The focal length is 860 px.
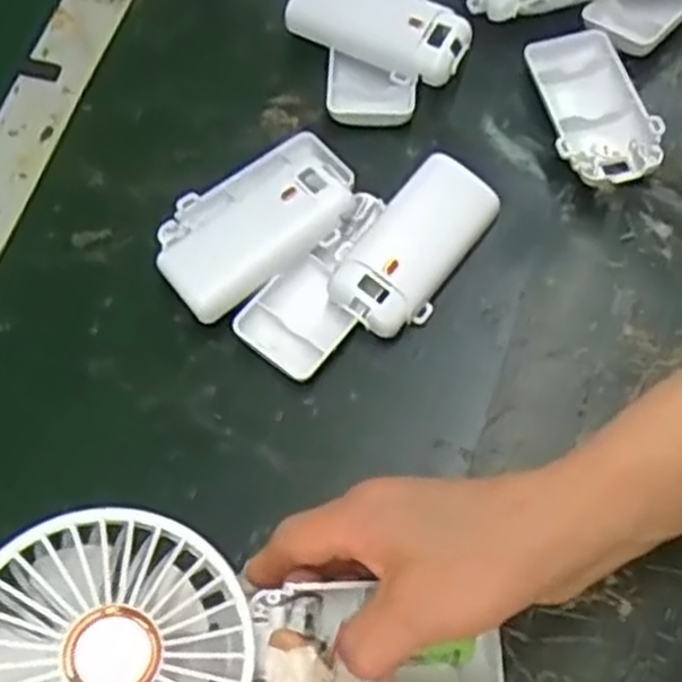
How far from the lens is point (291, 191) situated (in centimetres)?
41.2

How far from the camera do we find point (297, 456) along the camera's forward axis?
397 millimetres

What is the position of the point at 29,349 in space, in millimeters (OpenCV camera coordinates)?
(-146, 5, 424)

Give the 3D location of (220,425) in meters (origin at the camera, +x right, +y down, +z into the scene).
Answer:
(-0.056, 0.040, 0.409)

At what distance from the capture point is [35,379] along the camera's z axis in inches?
16.51

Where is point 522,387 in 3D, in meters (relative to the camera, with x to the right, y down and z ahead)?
(0.083, 0.021, 0.386)

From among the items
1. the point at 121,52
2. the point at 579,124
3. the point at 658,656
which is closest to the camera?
the point at 658,656

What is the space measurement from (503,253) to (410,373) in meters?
0.08

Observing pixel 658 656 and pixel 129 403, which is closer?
pixel 658 656

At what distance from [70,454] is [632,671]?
266 mm

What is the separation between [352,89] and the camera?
0.46 meters

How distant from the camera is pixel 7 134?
19.13 inches

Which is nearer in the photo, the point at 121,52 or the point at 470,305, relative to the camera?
the point at 470,305

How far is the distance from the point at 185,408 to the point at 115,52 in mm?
222

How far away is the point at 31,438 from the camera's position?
40.9cm

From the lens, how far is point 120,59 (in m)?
0.51

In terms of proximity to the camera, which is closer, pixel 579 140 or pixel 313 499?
pixel 313 499

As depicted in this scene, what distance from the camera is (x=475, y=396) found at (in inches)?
15.25

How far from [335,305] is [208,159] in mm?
121

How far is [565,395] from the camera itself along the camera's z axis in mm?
383

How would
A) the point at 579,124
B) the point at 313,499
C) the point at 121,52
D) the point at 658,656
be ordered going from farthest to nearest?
the point at 121,52 → the point at 579,124 → the point at 313,499 → the point at 658,656

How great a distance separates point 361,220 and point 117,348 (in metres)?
0.13

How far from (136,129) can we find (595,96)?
0.24m
